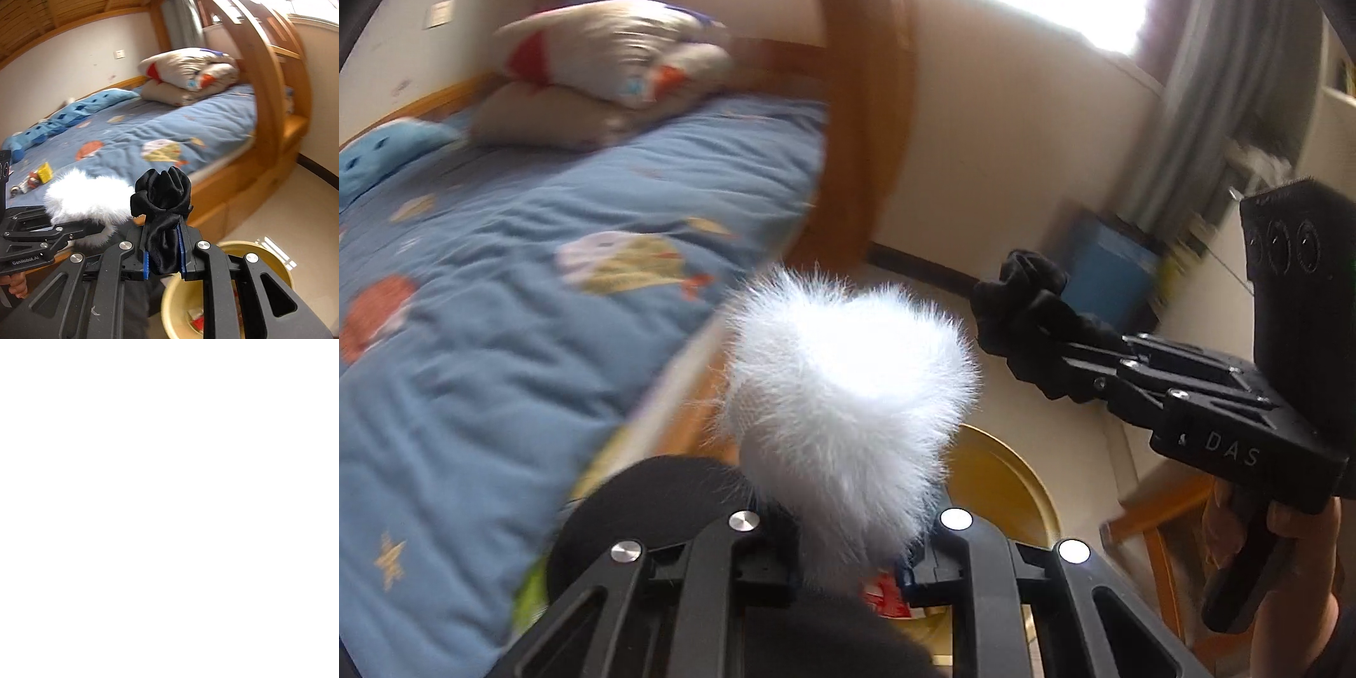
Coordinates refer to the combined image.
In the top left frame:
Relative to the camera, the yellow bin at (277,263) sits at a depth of 25 cm.
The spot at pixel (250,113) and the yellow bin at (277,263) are 46 cm apart.
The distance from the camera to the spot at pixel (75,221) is 13 cm.
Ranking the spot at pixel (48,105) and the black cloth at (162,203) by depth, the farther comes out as the spot at pixel (48,105).
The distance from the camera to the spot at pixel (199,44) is 97 cm.
